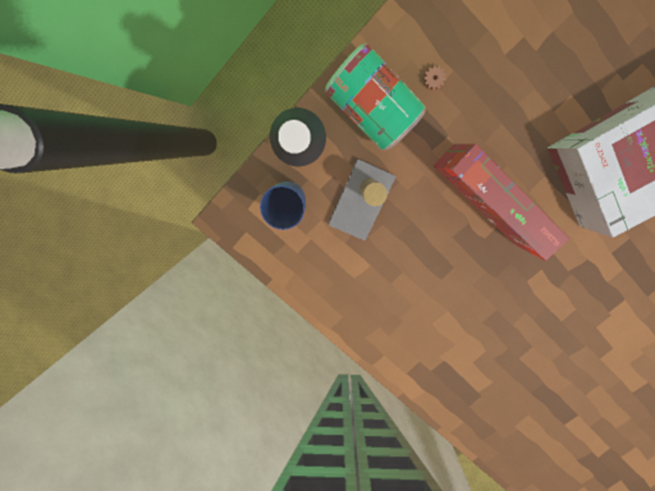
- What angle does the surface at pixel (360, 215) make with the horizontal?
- 0 degrees
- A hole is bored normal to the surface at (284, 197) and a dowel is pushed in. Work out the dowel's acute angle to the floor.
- 90 degrees
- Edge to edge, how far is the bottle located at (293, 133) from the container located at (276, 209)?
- 2.7 cm
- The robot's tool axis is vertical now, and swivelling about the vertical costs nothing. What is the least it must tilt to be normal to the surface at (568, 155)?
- 90 degrees
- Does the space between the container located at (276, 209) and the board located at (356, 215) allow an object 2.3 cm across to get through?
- yes
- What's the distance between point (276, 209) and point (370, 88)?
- 20.8 cm
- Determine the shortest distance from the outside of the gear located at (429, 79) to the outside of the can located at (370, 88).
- 3.3 cm
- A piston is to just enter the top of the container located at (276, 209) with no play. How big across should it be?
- 5.2 cm
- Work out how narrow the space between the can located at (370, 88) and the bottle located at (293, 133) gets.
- 3.0 cm
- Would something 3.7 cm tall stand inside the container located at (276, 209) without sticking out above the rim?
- yes
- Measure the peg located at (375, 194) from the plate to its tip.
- 5.8 cm
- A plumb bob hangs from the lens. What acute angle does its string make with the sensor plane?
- 74 degrees
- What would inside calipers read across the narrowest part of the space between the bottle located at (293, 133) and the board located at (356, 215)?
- 4.9 cm
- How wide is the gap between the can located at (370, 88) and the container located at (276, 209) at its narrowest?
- 11.0 cm
